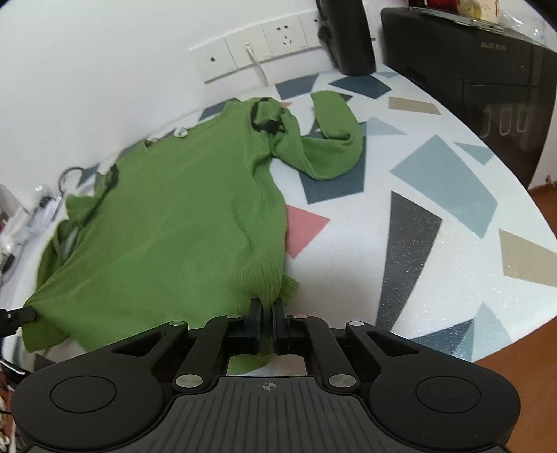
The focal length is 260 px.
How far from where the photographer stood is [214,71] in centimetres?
49.8

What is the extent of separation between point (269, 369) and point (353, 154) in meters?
0.232

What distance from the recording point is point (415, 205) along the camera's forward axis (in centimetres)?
22.2

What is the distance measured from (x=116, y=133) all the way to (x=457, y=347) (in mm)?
805

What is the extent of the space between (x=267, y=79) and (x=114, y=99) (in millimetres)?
394

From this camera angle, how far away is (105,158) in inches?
25.16

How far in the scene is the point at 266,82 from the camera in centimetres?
52.2

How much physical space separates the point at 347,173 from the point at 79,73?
0.696 m

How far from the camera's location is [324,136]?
331 millimetres

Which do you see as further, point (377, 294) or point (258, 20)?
point (258, 20)

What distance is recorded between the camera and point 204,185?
0.312 metres

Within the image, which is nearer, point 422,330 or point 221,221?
point 422,330

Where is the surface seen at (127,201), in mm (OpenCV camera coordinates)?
(-232, -68, 391)

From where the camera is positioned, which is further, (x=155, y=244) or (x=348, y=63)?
(x=348, y=63)

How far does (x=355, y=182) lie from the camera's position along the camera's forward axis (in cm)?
26.4

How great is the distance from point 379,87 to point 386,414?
49.9cm

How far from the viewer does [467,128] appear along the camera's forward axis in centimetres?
25.6

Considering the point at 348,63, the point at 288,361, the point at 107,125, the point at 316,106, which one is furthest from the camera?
the point at 107,125

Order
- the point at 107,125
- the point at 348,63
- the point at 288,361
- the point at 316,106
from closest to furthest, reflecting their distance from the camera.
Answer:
the point at 288,361 < the point at 316,106 < the point at 348,63 < the point at 107,125

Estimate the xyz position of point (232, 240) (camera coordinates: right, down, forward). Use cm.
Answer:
(-2.9, -0.1, 22.9)

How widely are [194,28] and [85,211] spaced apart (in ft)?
1.487

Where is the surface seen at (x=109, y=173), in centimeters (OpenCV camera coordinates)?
(-34.6, -15.3, 48.8)

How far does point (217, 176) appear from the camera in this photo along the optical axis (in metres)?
0.321
